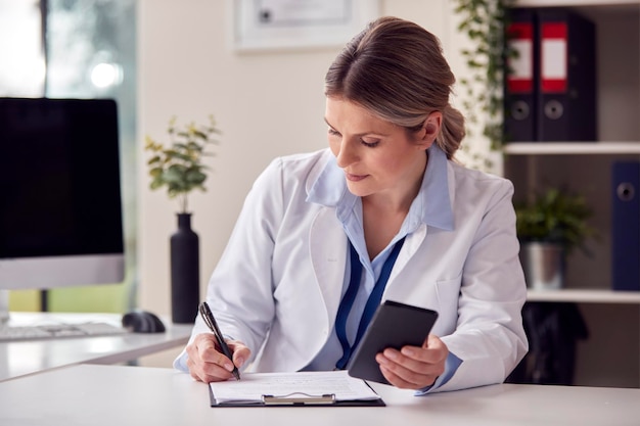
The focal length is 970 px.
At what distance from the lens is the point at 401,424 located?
4.18ft

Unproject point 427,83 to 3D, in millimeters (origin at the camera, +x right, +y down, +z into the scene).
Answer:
(192, -231, 1723)

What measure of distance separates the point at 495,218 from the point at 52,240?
3.40 feet

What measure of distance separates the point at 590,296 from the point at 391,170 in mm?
1065

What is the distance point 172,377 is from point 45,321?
928 mm

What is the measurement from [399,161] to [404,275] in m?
0.21

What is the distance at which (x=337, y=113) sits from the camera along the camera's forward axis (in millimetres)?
1695

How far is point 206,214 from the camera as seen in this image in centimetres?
306

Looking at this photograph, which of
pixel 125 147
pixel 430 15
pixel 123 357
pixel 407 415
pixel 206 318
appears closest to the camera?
pixel 407 415

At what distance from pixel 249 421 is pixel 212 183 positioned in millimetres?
1824

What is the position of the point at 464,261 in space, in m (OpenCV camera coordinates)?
(0.27, 0.09, 1.80)

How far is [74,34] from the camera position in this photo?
3.54 metres

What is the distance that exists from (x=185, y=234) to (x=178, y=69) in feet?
2.87

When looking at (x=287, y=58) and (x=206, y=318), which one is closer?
(x=206, y=318)

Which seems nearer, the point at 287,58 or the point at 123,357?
the point at 123,357

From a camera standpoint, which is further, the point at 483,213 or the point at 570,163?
the point at 570,163

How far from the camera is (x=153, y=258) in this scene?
3141 millimetres

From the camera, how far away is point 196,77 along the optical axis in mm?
3074

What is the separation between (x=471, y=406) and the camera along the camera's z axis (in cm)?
141

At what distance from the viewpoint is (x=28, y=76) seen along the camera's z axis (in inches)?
136

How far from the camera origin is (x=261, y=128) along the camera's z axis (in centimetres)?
302

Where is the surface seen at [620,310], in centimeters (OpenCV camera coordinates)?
(89, 29, 288)

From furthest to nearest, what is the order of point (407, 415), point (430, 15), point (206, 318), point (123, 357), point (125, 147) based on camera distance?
point (125, 147) → point (430, 15) → point (123, 357) → point (206, 318) → point (407, 415)
